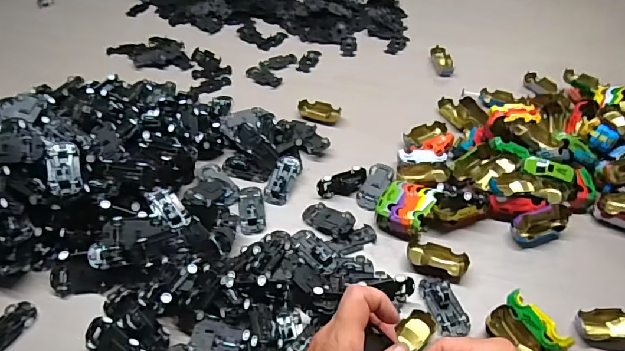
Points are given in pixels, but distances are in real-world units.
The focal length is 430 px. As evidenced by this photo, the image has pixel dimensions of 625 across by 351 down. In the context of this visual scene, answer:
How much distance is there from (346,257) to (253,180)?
0.168 meters

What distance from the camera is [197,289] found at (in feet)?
1.380

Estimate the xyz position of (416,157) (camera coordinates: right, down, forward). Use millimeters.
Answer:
(134, -22, 549)

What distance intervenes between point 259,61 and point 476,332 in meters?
0.540

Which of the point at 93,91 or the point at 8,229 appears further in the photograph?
the point at 93,91

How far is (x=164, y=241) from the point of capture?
45.8cm

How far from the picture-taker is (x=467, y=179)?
21.00 inches

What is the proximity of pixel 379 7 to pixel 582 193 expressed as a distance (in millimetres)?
542

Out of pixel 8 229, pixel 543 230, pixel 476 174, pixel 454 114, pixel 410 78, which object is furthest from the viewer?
pixel 410 78

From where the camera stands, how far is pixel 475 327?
1.357 ft

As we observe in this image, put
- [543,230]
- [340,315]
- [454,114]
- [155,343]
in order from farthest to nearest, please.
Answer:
[454,114]
[543,230]
[155,343]
[340,315]

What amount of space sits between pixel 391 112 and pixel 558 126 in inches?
9.13

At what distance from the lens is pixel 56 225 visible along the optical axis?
484mm

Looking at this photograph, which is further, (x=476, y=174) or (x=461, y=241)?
(x=476, y=174)

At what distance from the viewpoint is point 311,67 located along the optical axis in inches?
29.07

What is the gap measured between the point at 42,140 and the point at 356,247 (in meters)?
0.363

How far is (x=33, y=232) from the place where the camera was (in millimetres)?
470

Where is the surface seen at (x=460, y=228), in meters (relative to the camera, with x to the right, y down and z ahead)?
(0.172, 0.062, 0.494)

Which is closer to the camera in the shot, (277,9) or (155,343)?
(155,343)

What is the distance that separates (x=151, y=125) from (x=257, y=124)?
0.448 ft

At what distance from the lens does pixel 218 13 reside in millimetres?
850

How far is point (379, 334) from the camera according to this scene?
32.6 centimetres

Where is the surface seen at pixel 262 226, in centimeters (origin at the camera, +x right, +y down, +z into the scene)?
(-5.8, 6.0, 50.5)
